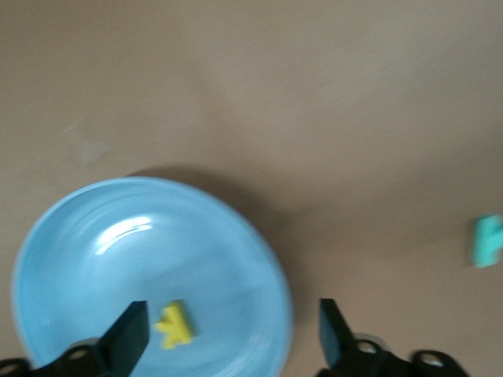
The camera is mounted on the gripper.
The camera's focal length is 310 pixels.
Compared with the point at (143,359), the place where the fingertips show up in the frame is higher.
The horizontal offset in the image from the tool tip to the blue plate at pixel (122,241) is 3in to the left.
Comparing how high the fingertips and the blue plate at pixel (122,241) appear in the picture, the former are lower.
